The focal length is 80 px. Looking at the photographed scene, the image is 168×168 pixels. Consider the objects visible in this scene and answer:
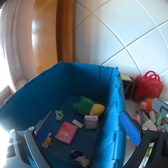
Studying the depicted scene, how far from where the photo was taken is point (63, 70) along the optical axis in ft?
1.853

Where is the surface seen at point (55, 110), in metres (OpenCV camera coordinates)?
(-0.202, 0.177, 0.503)

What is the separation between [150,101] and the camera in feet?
1.340

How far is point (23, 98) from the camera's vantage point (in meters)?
0.274

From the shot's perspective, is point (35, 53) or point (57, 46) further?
point (35, 53)

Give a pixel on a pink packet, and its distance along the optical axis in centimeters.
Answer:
(66, 132), 35.8 centimeters

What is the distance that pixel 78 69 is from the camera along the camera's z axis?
1.837 ft

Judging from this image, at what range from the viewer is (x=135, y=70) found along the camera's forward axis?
60.9cm

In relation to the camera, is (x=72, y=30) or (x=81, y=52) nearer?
(x=72, y=30)

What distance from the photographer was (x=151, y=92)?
477mm

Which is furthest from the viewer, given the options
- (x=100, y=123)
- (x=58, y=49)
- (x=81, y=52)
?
(x=81, y=52)

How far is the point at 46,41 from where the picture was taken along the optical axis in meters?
0.548

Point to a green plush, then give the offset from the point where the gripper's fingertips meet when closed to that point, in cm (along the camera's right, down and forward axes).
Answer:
(84,105), offset (-0.2, 9.2, 35.4)

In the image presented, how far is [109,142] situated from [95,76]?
0.441m

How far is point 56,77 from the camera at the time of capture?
0.505 meters

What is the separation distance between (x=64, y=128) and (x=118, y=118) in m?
0.330

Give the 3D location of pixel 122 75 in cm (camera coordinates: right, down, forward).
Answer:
(32.9, -7.6, 62.4)

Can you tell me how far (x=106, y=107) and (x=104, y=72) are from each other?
9.09 inches

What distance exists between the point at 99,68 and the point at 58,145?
53.5 cm
